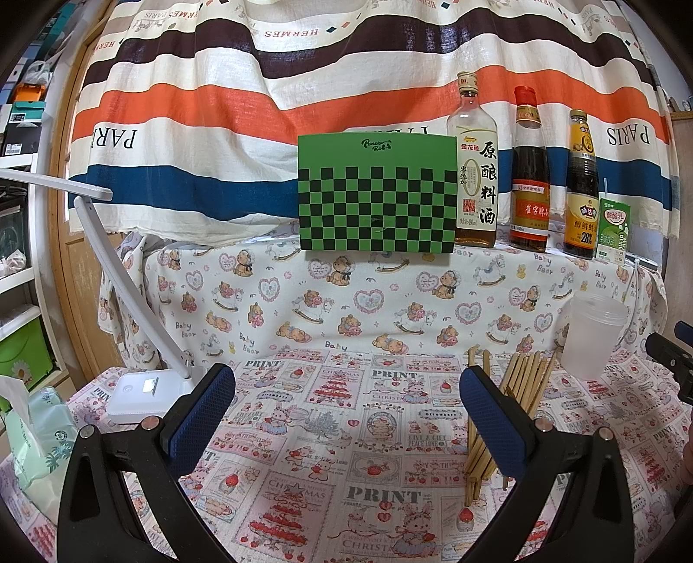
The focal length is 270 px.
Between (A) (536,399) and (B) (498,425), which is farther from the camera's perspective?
(A) (536,399)

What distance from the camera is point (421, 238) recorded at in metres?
0.275

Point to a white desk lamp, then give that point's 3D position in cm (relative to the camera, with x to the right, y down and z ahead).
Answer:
[138, 389], at (-23.4, 11.5, 21.9)

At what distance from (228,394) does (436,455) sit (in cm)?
17.8

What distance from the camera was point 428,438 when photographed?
7.90 inches

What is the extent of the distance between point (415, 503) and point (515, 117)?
18.59 inches

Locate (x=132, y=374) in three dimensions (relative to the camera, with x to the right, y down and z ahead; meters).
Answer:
(-0.267, 0.107, 0.243)

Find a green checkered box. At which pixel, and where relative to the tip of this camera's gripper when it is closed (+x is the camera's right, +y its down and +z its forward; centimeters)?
(377, 192), offset (3.4, -13.5, 13.3)

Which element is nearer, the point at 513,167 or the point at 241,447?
the point at 241,447

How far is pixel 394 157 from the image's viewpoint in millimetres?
248

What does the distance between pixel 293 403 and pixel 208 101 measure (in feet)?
1.291

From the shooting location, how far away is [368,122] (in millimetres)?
344

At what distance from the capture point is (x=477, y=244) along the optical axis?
1.046 ft

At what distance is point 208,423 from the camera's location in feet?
0.255

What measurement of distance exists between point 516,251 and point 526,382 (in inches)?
6.60

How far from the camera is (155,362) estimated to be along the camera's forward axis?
1.273 ft

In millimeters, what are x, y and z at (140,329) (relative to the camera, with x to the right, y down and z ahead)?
(-353, 70, 358)

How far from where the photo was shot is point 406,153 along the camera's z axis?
0.802 feet
